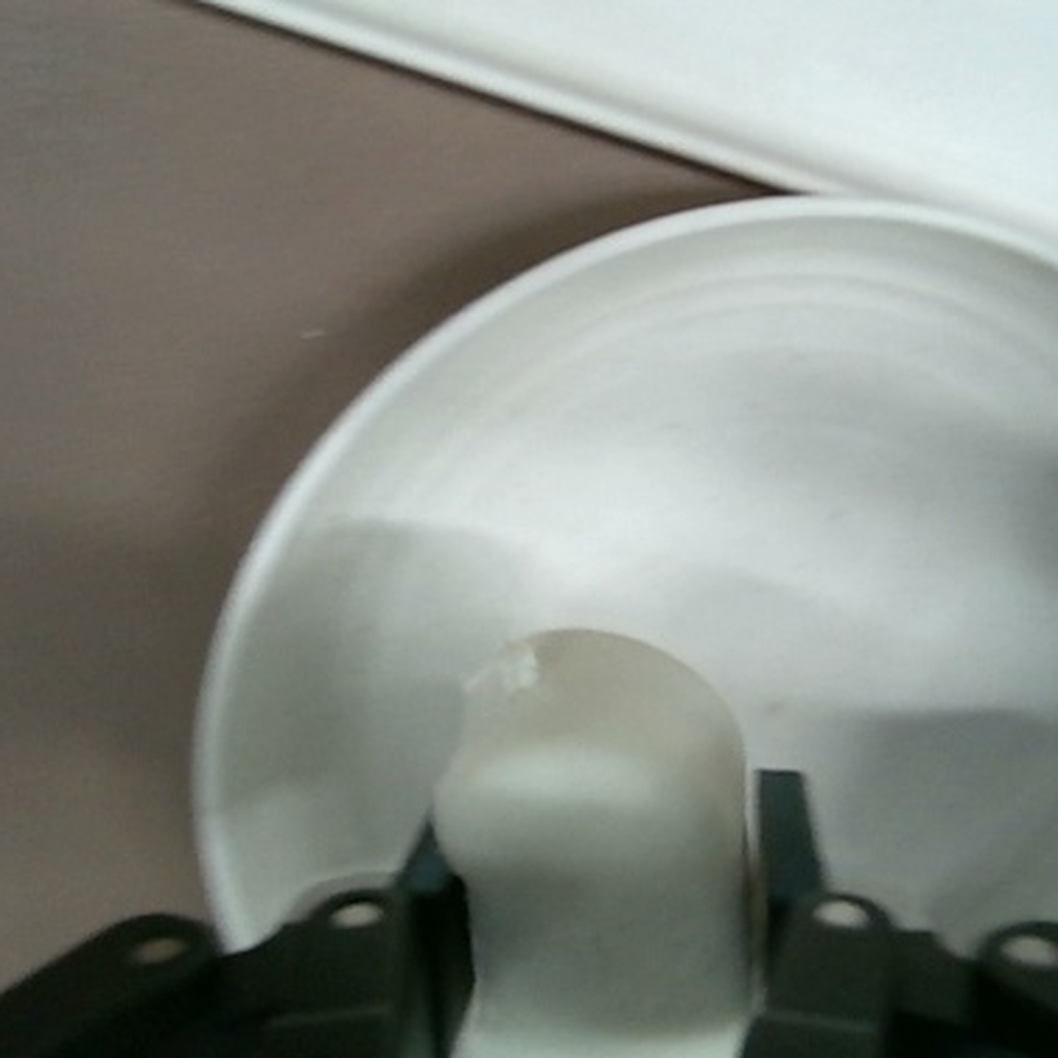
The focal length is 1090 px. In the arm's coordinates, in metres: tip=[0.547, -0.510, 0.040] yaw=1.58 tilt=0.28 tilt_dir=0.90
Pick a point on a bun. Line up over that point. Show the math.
Bun: at (597, 843)
Going straight down, the gripper lands at: (626, 872)
Gap right in the picture ≈ -0.008 m
Gap up in the picture ≈ 0.028 m
Picture right, in the arm's axes = (cos(yaw), sin(yaw)) = (cos(1.58), sin(1.58)) = (-0.009, 1.000)
Picture up, in the arm's axes = (-sin(yaw), cos(yaw)) = (-1.000, -0.009)
Move = gap right * picture right + gap up * picture up = -0.008 * (-0.009, 1.000) + 0.028 * (-1.000, -0.009) = (-0.028, -0.008) m
New position = tip + move = (0.547, -0.510) + (-0.028, -0.008) = (0.519, -0.518) m
Distance to move = sqrt((-0.028)^2 + (-0.008)^2) = 0.029 m
Lined up to begin with (within 0.02 m)? 0.029 >= 0.02, so no
